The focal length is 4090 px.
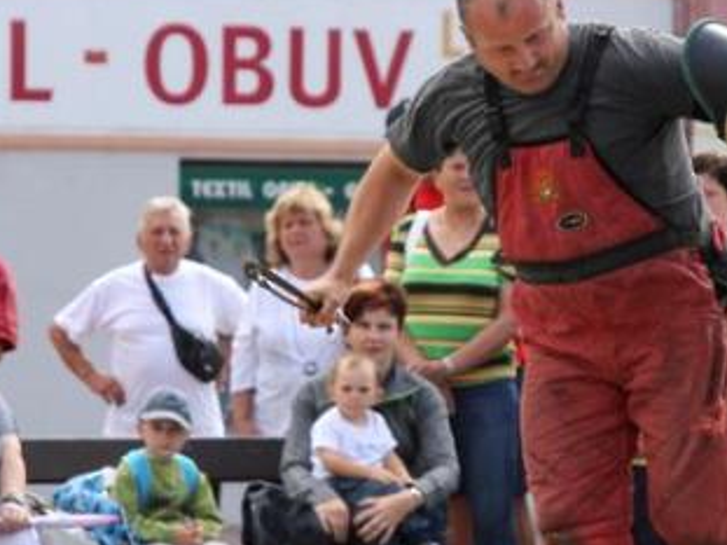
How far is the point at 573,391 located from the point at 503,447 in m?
5.92

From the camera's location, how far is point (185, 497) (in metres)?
15.6

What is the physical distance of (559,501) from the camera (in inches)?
381

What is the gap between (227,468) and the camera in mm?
16227

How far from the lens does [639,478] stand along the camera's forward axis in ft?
49.2

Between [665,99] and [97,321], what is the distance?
8.50 meters

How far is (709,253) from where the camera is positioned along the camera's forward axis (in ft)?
31.5

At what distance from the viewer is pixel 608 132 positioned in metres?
9.36

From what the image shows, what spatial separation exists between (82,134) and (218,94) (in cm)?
99

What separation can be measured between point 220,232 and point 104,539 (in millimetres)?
13094

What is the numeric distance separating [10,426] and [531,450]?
5.80m

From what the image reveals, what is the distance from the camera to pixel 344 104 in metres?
28.6

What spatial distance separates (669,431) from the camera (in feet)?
31.3

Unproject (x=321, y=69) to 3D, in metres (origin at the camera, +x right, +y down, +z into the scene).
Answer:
(-0.29, -1.41, 28.51)

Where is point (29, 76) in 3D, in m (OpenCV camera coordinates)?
(-2.28, -1.34, 28.01)

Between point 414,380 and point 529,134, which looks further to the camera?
point 414,380

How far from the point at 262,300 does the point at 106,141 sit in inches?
452

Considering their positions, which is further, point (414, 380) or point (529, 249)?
point (414, 380)

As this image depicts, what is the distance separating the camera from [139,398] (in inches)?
691

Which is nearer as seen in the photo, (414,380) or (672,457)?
(672,457)

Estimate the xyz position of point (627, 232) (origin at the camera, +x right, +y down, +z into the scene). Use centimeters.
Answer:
(61, -9, 941)
